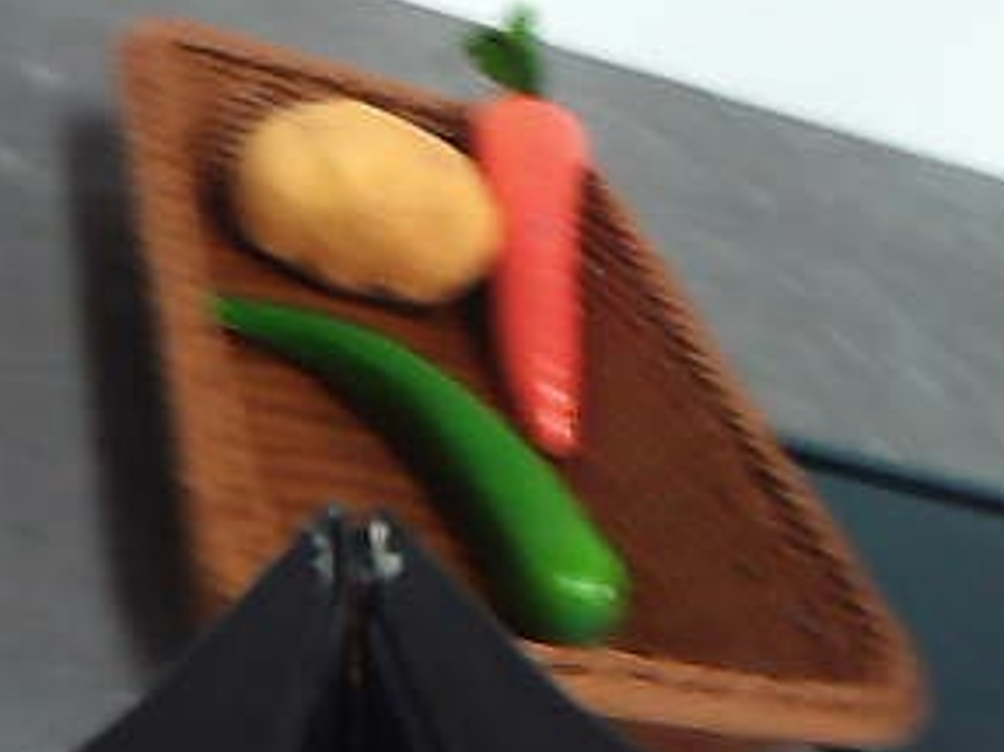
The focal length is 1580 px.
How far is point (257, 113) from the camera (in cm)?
56.1
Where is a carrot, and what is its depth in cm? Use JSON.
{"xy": [536, 299], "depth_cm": 52.7}
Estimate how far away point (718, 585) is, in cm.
45.3
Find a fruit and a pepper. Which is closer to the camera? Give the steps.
Fruit: pixel (365, 194), depth ≈ 51.2 cm
Pepper: pixel (435, 456), depth ≈ 45.9 cm
Comparison: 45.9 < 51.2
Closer to the camera: pepper
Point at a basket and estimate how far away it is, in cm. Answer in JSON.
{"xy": [750, 561], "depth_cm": 45.2}
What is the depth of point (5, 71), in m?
0.605
